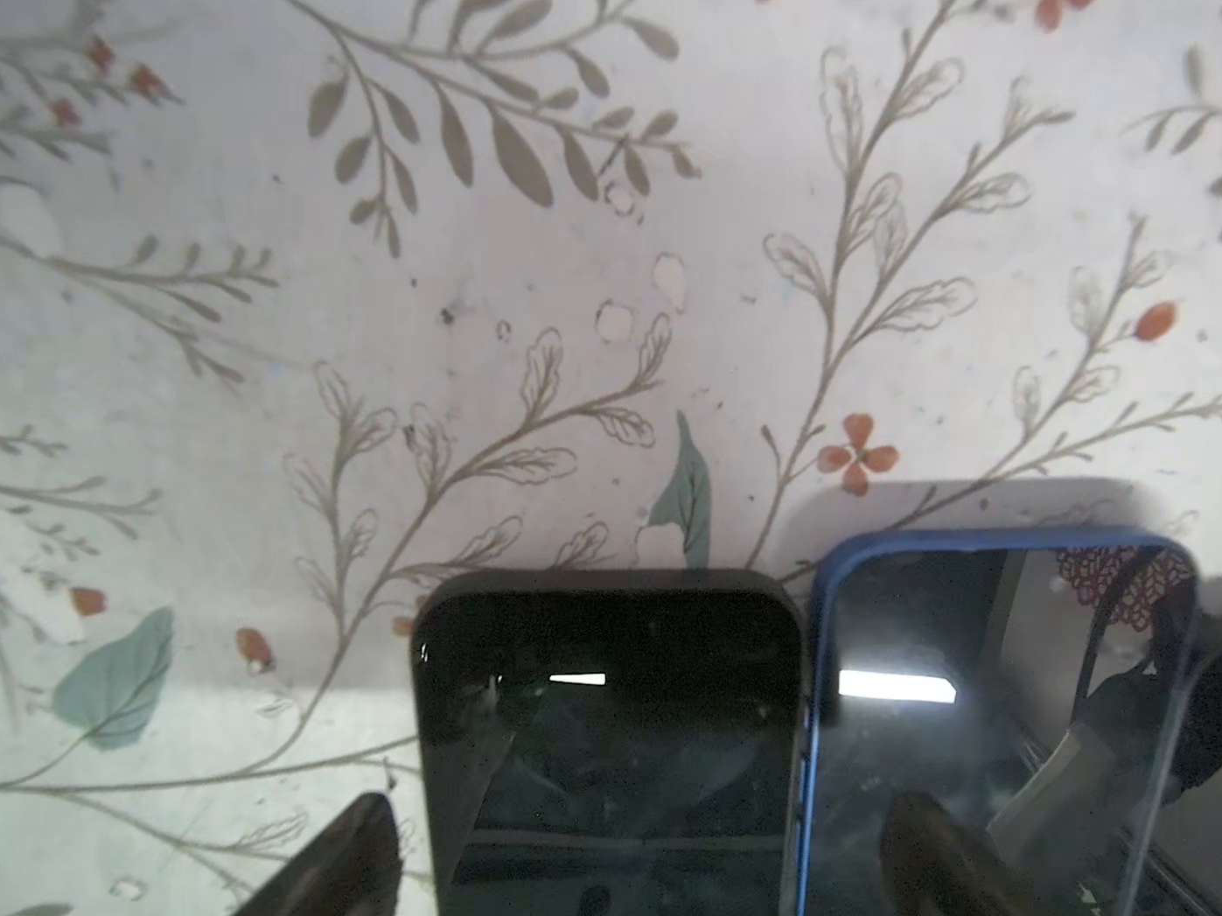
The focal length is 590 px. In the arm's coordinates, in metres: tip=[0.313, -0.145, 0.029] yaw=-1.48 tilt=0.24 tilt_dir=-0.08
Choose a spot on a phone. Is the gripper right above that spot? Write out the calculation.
Phone: pixel (613, 695)
Where the gripper would land: (654, 748)
Error right in the picture: about -0.007 m
Error up in the picture: about 0.012 m
Picture right, in the arm's axes = (cos(yaw), sin(yaw)) = (cos(-1.48), sin(-1.48)) = (0.091, -0.996)
Picture up, in the arm's axes = (-sin(yaw), cos(yaw)) = (0.996, 0.091)
Move = error right * picture right + error up * picture up = -0.007 * (0.091, -0.996) + 0.012 * (0.996, 0.091) = (0.011, 0.008) m
New position = tip + move = (0.313, -0.145) + (0.011, 0.008) = (0.324, -0.137) m
Length of the move = sqrt(0.011^2 + 0.008^2) = 0.014 m
Lined up (within 0.02 m)? 0.014 < 0.02, so yes
